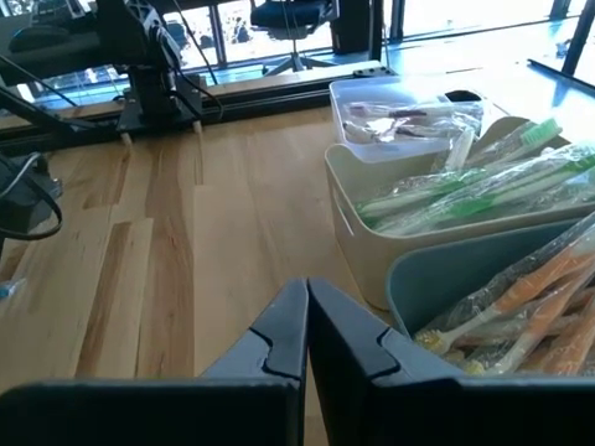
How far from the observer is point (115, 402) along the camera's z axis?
33 millimetres

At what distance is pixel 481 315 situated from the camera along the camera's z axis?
0.817ft

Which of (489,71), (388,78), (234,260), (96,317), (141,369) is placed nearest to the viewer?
(141,369)

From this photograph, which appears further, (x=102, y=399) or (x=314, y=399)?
(x=314, y=399)

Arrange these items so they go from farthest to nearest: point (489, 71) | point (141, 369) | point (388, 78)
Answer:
point (489, 71) → point (388, 78) → point (141, 369)

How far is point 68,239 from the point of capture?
16.03 inches

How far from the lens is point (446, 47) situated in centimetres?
342.7

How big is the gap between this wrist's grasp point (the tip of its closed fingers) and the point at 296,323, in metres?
0.033

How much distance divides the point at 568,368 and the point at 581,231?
0.084m

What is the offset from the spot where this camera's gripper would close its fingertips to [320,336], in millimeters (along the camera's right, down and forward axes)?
(1, 6, -23)

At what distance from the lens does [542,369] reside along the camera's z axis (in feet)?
0.707

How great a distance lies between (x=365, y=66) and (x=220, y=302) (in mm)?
576

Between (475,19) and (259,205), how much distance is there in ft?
12.242

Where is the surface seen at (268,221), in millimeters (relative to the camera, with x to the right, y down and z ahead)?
(-30, -2, 412)

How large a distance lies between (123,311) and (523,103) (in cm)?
278.1

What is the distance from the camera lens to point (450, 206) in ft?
1.034

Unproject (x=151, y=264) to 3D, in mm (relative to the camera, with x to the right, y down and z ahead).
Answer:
(-137, 39, 371)

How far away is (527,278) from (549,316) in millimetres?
24

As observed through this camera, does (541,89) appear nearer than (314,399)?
No

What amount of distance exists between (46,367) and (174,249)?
0.474 feet

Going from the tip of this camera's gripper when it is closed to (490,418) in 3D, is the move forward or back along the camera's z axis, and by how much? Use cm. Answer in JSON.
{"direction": "back", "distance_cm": 7.3}

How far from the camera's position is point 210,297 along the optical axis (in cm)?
33.5

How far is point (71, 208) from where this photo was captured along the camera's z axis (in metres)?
0.452

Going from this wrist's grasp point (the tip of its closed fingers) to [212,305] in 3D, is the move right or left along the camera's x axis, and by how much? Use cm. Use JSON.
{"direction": "left", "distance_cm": 7.4}

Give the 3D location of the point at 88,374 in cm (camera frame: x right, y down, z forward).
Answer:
(-15.2, 11.0, 28.2)

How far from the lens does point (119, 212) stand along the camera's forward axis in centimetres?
44.0
